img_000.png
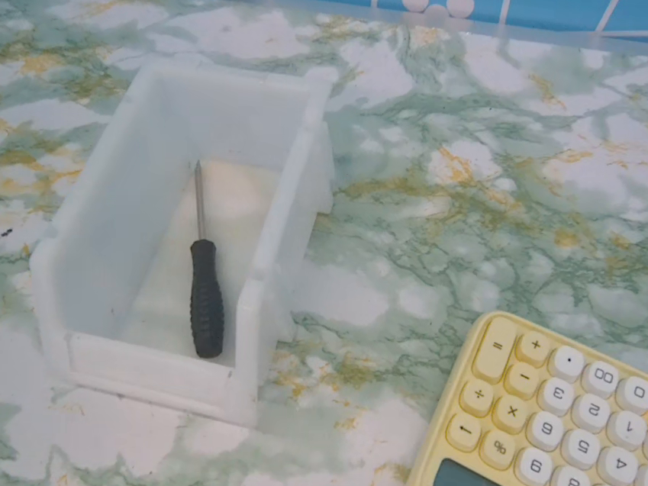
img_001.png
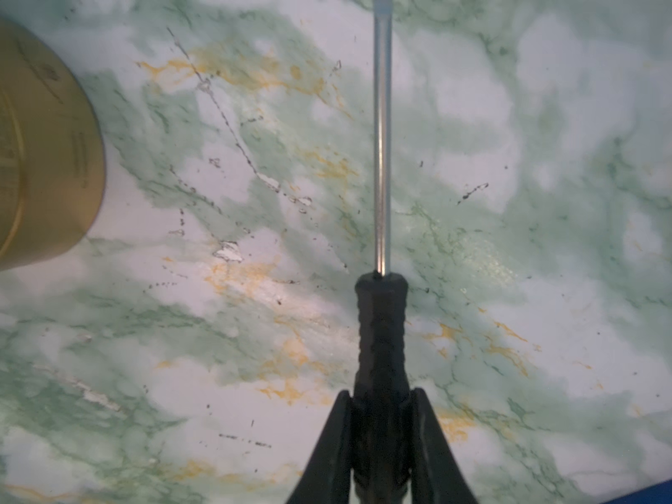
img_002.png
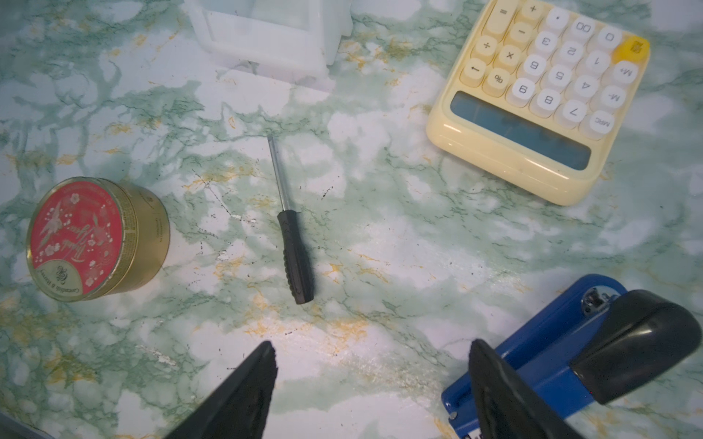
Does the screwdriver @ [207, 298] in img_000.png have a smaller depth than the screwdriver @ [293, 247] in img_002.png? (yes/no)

no

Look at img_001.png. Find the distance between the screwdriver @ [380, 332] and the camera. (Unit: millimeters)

77 millimetres

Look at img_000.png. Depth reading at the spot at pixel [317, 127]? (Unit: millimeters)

292 millimetres

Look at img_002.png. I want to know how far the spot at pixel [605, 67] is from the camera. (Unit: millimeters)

173 millimetres

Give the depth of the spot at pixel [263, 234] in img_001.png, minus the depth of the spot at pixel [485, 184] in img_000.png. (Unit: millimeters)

-220 millimetres

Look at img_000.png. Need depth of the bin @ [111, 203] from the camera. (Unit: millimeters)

307 millimetres

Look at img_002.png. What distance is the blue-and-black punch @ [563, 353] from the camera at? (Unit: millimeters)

150 millimetres

